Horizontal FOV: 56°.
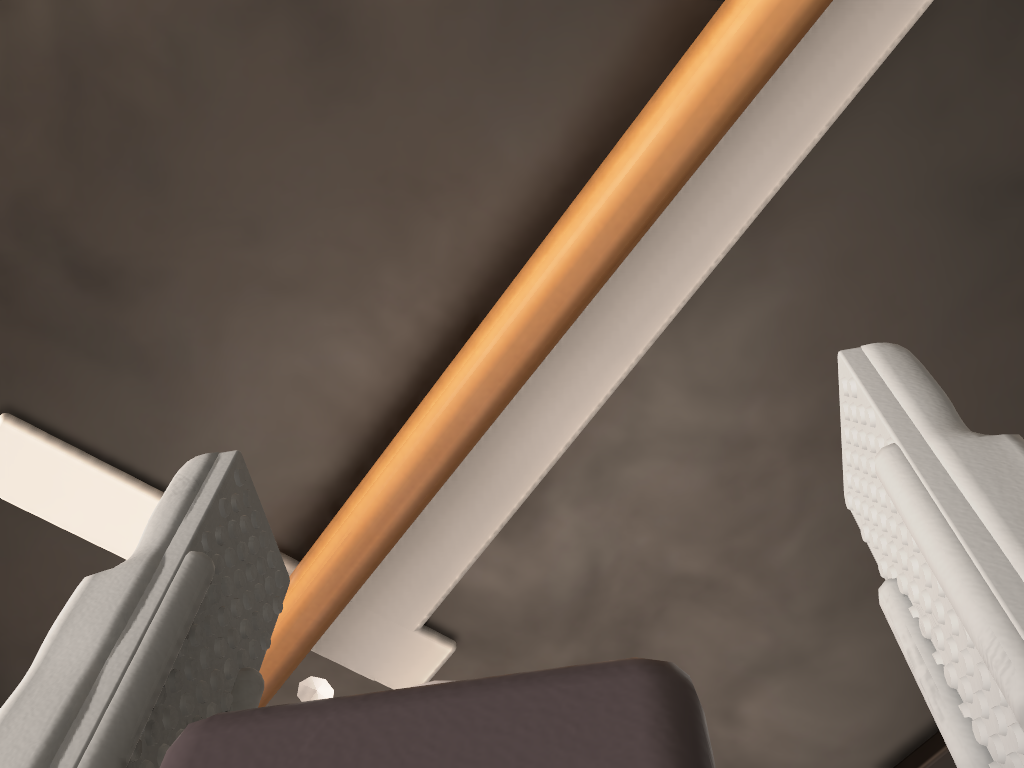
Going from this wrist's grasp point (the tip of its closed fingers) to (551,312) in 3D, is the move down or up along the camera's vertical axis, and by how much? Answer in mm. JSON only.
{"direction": "up", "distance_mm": 35}

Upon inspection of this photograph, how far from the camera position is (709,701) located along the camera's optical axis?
0.38m

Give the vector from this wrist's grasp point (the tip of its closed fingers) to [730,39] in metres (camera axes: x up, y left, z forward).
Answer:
(0.099, -0.049, 0.079)

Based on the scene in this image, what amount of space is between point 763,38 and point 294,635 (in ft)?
0.76

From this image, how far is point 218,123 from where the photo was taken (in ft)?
0.91

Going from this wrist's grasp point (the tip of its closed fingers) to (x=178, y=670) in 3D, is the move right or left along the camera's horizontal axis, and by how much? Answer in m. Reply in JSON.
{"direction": "left", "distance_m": 0.048}

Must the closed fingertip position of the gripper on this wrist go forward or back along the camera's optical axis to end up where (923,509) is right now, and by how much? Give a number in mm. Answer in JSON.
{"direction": "back", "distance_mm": 47}

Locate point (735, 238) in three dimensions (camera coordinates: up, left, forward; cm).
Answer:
(4.3, -6.6, 28.5)

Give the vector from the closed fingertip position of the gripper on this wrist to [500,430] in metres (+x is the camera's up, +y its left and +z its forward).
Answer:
(-0.001, 0.009, 0.159)

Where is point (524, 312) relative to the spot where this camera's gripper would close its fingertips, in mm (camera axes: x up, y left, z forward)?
(35, 2, 112)

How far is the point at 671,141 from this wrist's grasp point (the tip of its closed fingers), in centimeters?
12.3

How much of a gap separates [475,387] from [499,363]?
0.035ft

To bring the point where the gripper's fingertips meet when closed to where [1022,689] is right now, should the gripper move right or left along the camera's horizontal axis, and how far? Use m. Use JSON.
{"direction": "right", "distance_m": 0.041}

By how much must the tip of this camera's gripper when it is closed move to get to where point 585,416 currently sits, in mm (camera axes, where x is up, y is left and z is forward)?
(4, -19, 156)

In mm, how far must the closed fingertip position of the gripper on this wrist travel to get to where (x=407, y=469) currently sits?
140

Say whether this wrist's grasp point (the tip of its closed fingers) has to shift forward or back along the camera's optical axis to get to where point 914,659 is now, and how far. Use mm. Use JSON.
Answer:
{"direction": "back", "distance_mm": 37}

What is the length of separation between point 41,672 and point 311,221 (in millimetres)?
194

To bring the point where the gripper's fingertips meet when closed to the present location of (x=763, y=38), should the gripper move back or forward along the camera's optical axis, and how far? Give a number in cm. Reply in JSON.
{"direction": "forward", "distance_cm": 7.8}

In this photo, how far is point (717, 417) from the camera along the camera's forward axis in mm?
319

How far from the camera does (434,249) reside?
0.29 m
